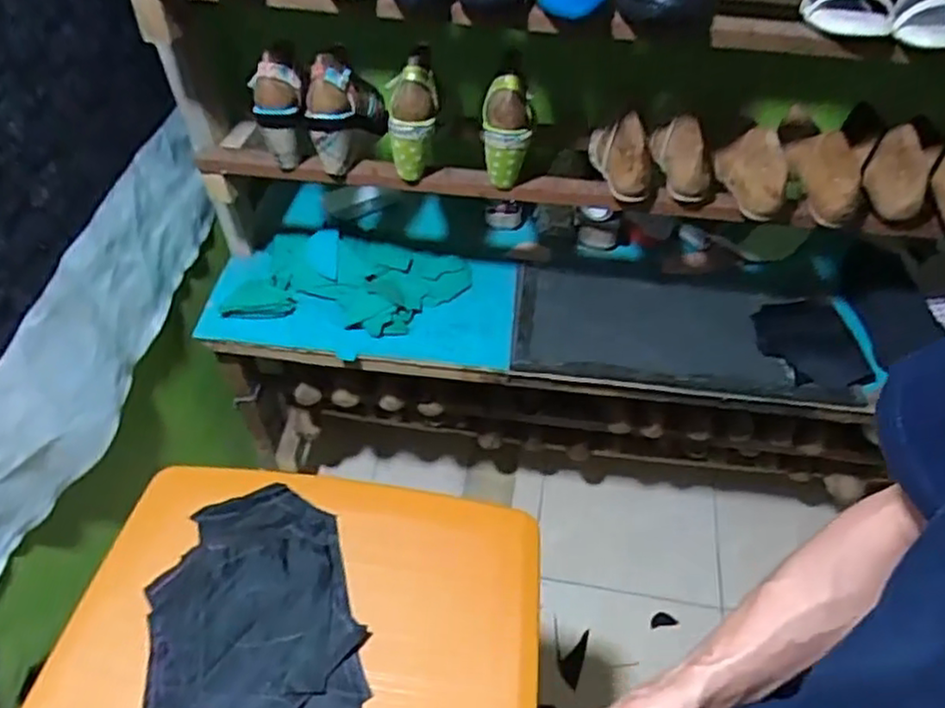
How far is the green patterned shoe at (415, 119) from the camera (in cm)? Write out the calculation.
Opposite edges: (409, 57), (418, 181)
Physical size parallel to the image plane ≈ 16.4 cm
Apparent size = √((418 - 409)² + (181 - 57)²) = 124 px
Focal length ≈ 680 px
Depth = focal length × physical size / apparent size = 680 × 16.4 / 124 = 89.9 cm
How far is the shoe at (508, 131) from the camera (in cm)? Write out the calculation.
Opposite edges: (507, 73), (507, 189)
Physical size parallel to the image plane ≈ 15.6 cm
Apparent size = 189 - 73 = 116 px
Depth = focal length × physical size / apparent size = 680 × 15.6 / 116 = 91.4 cm
